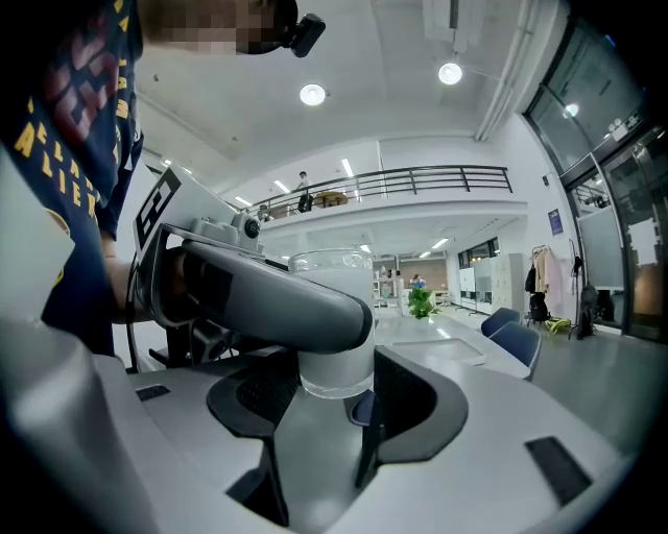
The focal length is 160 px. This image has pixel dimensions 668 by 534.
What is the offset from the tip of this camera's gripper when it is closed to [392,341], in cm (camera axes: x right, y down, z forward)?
(35.3, 39.0, 75.5)

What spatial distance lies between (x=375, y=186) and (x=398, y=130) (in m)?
1.888

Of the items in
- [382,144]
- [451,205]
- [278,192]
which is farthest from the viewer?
[278,192]

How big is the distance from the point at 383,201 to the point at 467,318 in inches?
178.54

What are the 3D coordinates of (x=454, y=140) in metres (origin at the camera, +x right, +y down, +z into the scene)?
(3.257, -3.489, 2.953)

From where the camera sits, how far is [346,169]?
564.5 centimetres

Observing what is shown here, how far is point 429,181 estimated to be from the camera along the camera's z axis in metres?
3.079

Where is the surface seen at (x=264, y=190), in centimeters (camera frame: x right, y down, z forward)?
(-331.4, -363.9, 658.3)

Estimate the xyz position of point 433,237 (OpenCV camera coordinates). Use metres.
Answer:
(3.299, -1.024, 4.727)

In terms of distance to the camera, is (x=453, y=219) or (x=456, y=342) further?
(x=453, y=219)

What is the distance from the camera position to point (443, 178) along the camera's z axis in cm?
299.9

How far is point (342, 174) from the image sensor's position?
595.1 cm

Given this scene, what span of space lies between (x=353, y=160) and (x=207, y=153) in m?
5.401

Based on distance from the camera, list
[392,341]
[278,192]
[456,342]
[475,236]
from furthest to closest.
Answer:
[278,192], [475,236], [392,341], [456,342]

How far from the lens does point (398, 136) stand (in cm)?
334.5

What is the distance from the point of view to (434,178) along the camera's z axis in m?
3.058

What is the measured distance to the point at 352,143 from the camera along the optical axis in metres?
3.720

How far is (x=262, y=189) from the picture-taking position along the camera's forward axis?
254.24 inches

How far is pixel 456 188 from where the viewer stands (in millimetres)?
2898

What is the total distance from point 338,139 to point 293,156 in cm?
145.8

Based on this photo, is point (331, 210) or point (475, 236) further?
point (475, 236)

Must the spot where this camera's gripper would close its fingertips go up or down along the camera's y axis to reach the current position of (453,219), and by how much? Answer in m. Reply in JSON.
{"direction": "up", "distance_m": 1.175}

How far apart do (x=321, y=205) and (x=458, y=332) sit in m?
4.138

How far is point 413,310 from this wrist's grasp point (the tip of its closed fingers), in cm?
109.8

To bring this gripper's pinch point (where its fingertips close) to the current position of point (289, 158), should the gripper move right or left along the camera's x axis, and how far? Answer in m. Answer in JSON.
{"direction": "left", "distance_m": 1.405}

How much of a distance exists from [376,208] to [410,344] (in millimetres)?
2941
